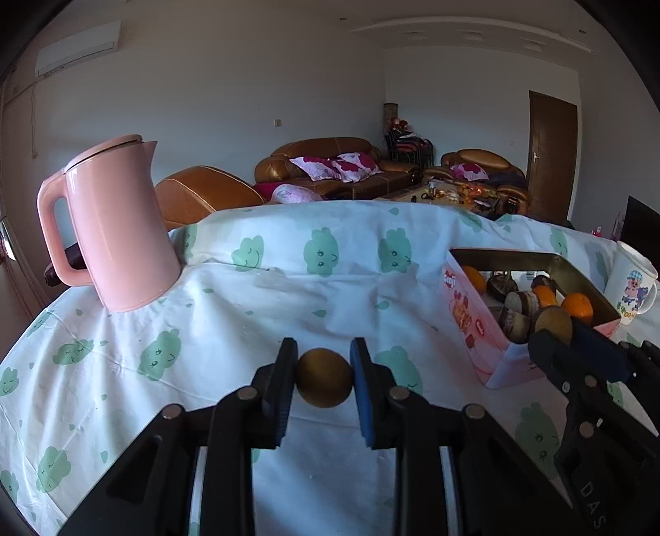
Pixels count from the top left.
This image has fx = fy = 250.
Pick the nearer of the pink kettle near [117, 230] and point [472, 335]. Answer in a sentence. -> Between point [472, 335] and the pink kettle near [117, 230], the nearer to the camera turns out to be point [472, 335].
The small round brown fruit near [324, 377] is how far from the camera? Answer in a sentence. -> The distance from the camera to the small round brown fruit near [324, 377] is 9.8 centimetres.
How far back from the lens is the box near [474, 330]? Answer in a sentence. -> In camera coordinates, the box near [474, 330] has a depth of 17.8 centimetres.
which one closer to camera, point [264, 115] or point [500, 168]? Answer in a sentence. -> Weighing point [264, 115] against point [500, 168] for camera distance, the nearer is point [264, 115].
How far does the camera sit from point [465, 295]? Answer in a sentence. -> Point [465, 295] sits 19.9 centimetres from the camera.
What's the camera depth reading for point [186, 278]? Answer in a sentence. -> From the look of it, point [186, 278] is 30.7 centimetres from the camera.
Camera distance of point [377, 164]? Answer in a sentence. -> Point [377, 164] appears at a camera distance of 317.9 centimetres.
